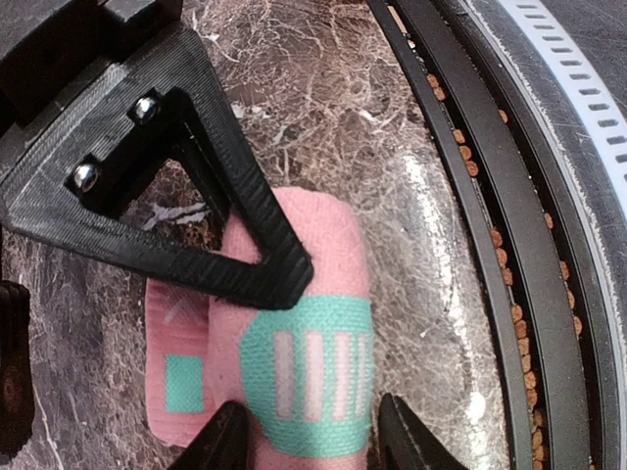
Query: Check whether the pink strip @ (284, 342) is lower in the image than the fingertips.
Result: no
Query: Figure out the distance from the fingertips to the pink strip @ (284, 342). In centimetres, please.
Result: 2.6
